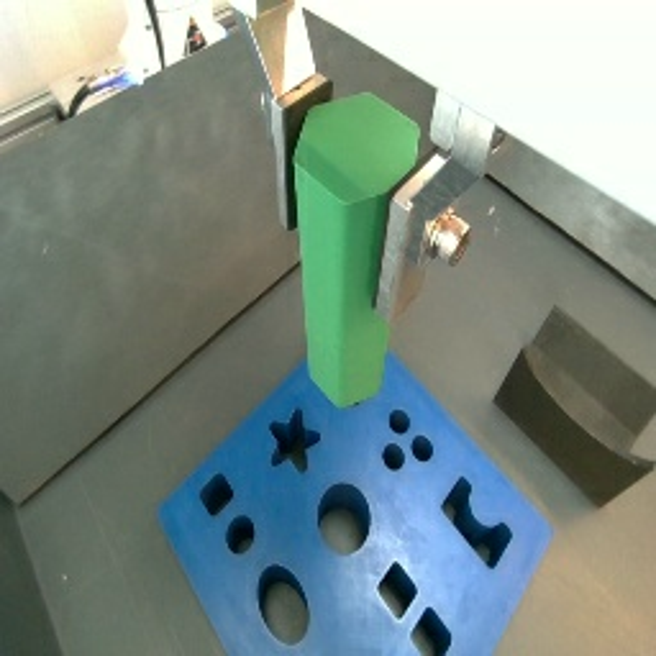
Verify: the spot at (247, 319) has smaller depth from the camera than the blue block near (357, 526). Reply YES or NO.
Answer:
NO
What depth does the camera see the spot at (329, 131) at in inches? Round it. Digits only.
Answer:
5
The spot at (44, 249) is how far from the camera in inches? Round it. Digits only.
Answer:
15
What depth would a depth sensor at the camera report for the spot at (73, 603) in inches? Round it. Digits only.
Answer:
13
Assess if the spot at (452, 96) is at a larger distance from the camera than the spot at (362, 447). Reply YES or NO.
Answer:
NO
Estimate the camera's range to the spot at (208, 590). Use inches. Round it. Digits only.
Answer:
12
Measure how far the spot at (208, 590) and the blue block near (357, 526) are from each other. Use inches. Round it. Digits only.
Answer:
5
